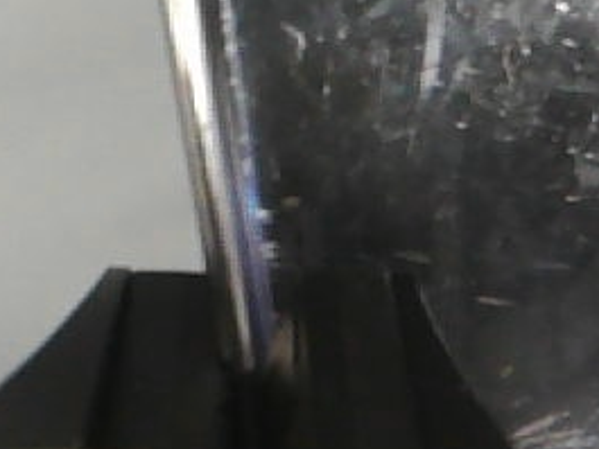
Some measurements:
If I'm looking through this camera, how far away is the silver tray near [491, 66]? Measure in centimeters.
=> It's roughly 14.9 cm from the lens.
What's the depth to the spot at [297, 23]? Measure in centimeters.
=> Roughly 13.5 cm from the viewpoint.
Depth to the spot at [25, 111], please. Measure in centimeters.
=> It's roughly 115.5 cm from the lens.
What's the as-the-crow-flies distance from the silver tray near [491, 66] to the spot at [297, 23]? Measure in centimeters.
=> Just about 2.9 cm.
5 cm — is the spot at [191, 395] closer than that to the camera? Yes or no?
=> No.
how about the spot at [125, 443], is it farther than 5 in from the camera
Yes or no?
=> No.
